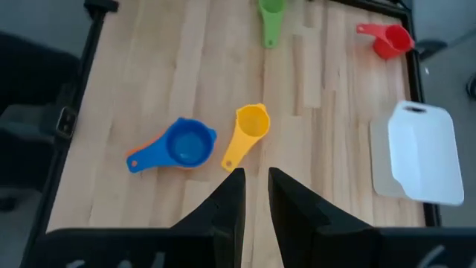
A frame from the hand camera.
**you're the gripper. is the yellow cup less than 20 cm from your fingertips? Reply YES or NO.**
NO

